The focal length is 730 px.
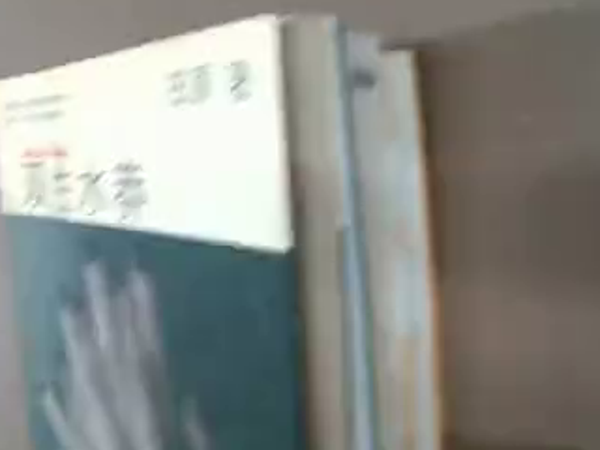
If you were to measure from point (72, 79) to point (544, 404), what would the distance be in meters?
0.166

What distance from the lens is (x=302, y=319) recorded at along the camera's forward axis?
165 millimetres

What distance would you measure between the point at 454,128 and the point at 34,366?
0.186 metres

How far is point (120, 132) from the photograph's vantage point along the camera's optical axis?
20.8 cm

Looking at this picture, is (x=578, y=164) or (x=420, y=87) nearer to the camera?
(x=578, y=164)

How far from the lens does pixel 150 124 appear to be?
0.196 m

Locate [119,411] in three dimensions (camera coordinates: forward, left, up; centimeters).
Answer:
(23.2, 6.0, -6.2)

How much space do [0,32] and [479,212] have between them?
299 millimetres

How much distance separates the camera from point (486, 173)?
7.68 inches

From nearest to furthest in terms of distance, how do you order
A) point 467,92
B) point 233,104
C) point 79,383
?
point 233,104, point 467,92, point 79,383

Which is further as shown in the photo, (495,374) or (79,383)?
(79,383)

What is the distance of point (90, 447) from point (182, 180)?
0.120m

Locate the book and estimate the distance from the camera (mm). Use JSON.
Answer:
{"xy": [162, 375], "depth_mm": 209}

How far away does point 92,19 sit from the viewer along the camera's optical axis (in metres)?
0.321

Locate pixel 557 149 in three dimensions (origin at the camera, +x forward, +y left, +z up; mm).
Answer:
(183, -61, 18)

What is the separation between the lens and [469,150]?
198mm

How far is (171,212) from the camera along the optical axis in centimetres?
19.4

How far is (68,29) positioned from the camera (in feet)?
1.104
